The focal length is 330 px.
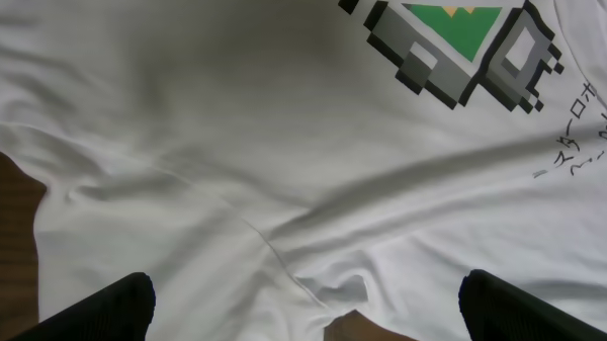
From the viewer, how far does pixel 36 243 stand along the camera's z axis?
0.163 meters

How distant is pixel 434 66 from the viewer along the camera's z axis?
0.199 metres

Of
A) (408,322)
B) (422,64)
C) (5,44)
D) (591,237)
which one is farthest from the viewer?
(591,237)

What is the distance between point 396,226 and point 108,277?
16.7 cm

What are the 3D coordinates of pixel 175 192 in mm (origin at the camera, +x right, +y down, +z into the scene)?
(-68, 12, 175)

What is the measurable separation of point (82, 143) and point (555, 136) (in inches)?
11.60

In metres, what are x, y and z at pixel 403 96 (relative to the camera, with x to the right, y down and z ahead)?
(0.060, -0.045, 0.197)

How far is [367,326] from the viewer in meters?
0.214

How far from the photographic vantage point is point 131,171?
169mm

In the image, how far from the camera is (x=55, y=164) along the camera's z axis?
6.30 inches

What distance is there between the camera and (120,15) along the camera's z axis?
0.158 meters

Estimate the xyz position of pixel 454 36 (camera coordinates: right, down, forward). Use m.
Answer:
(0.093, -0.082, 0.200)

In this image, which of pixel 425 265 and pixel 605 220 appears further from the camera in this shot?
pixel 605 220

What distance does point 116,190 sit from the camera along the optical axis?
16.8cm

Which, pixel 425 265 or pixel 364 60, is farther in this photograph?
pixel 425 265

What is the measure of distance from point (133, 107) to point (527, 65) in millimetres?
243

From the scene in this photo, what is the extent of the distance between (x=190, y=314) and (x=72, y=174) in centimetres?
9.7

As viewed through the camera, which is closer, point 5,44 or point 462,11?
point 5,44

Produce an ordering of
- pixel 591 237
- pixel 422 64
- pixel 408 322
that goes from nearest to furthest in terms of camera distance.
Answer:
pixel 422 64
pixel 408 322
pixel 591 237

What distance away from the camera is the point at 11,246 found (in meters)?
0.161

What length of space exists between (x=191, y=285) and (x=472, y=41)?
0.733 feet

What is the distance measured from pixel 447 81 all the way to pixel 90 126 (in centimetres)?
20.2

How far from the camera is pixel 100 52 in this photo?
0.158 m
